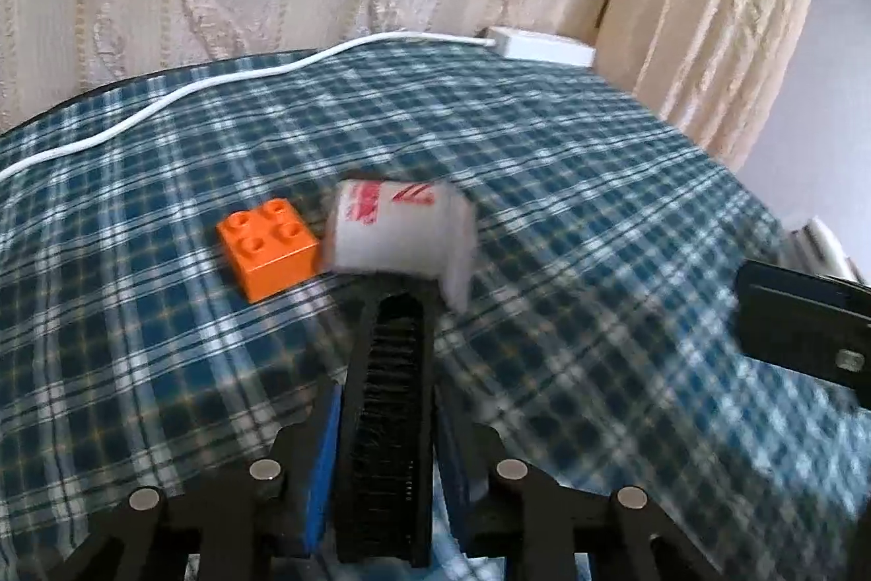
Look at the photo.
1. Splitting the photo down the middle, which half would be safe to throw away if the part of the blue plaid cloth near (65, 351) is needed, right or left?
right
2. If a vertical crop line were drawn between the orange toy brick near (271, 249) and the white adapter, which side, right or left, should you keep to retain the orange toy brick near (271, 249)?
left
3. If the robot finishes with the white adapter and moves on to the orange toy brick near (271, 249), is its sideways motion in the image to the left or right?
left
4. If this photo were turned upside down, which would then appear lower in it: the white adapter or the orange toy brick near (271, 249)?
the white adapter
